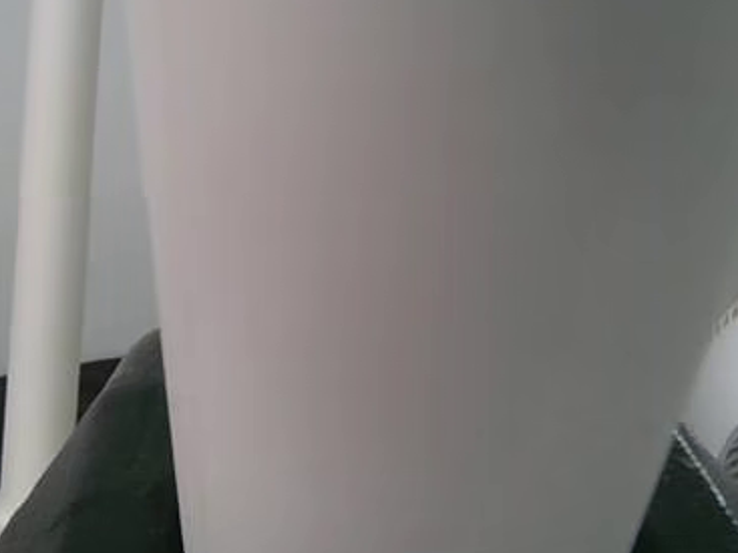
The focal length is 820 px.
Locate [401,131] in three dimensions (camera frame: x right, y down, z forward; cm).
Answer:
(0.2, -0.9, 5.2)

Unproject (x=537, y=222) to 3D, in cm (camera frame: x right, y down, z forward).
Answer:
(1.1, -0.4, 5.5)

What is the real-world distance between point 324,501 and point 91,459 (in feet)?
0.065

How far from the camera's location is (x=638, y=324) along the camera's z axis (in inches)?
2.36

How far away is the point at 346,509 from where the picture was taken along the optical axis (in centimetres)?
5.6

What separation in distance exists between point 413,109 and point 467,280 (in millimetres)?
12

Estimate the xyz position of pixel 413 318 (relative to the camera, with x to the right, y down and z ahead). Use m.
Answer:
(0.003, 0.003, 0.057)

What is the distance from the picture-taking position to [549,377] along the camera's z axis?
0.194ft

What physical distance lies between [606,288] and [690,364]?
0.48 inches

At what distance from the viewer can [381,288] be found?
0.056 meters

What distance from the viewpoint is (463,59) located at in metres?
0.050

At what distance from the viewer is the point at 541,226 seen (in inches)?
2.16

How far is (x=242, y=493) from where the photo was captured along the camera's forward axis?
0.055 m

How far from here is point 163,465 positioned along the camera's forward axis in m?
0.063

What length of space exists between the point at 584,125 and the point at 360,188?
1.4cm

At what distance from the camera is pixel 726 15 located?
0.050 metres

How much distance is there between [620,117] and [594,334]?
0.050 feet

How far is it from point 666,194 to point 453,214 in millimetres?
14
